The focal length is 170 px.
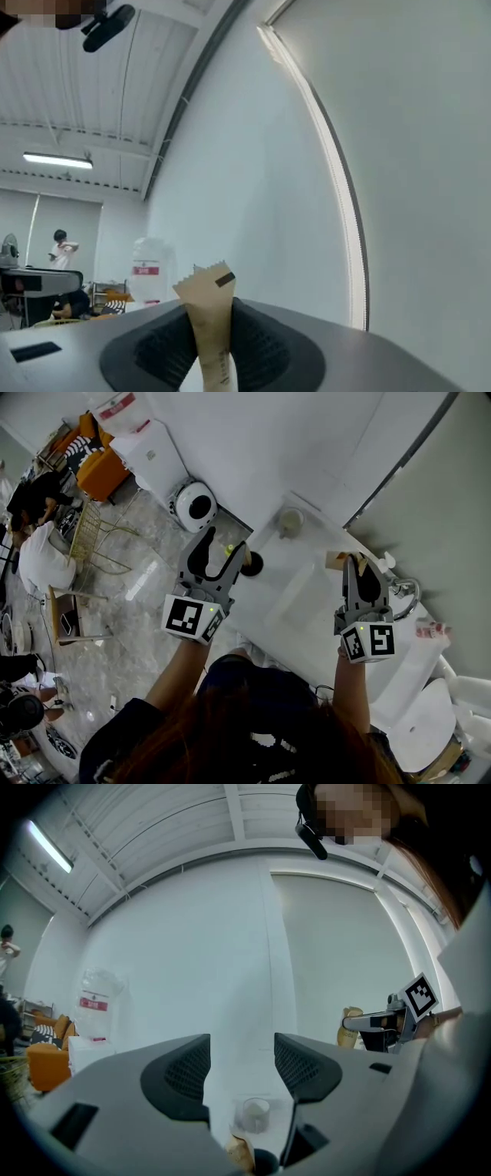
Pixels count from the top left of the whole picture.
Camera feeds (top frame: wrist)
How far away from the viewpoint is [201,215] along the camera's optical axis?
783mm

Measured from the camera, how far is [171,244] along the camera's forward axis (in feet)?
3.953

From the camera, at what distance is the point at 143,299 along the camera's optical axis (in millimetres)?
965

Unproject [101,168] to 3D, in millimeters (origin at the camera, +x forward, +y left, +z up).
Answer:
(2862, 3112, 695)

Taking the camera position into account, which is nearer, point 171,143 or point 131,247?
point 171,143

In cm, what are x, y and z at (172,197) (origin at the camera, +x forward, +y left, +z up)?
(145.3, 67.3, -0.7)

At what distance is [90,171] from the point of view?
9.334 ft

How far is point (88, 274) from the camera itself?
9.098 feet

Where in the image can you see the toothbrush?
[215,311]

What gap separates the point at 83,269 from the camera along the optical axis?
274.6 centimetres

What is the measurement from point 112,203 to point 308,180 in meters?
4.891

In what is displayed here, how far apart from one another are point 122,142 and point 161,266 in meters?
2.312

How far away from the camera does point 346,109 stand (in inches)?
20.74

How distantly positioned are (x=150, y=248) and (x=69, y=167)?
369.4cm

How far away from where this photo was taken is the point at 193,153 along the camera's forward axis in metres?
1.142

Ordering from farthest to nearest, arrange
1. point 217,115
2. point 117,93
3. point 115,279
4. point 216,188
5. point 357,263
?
point 115,279 → point 117,93 → point 217,115 → point 216,188 → point 357,263

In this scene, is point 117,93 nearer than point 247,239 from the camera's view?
No

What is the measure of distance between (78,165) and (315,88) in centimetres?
337.6
